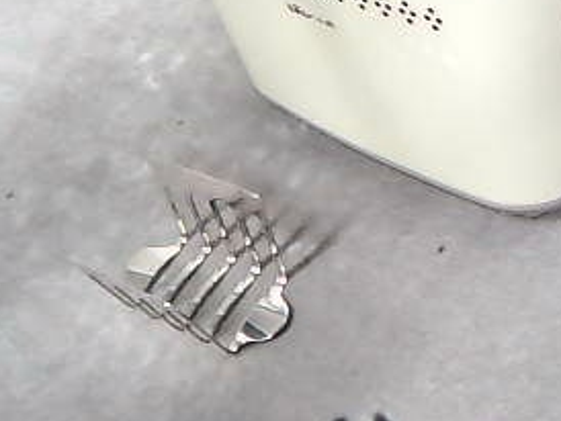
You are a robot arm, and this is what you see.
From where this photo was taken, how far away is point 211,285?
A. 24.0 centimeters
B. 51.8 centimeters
B.
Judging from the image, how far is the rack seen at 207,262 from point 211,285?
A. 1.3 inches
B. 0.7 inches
B.
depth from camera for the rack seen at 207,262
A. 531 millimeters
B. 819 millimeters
A.
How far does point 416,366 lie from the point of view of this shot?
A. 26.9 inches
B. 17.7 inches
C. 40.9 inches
B.
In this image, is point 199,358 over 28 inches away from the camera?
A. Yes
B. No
B.
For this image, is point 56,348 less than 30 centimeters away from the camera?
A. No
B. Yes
A.
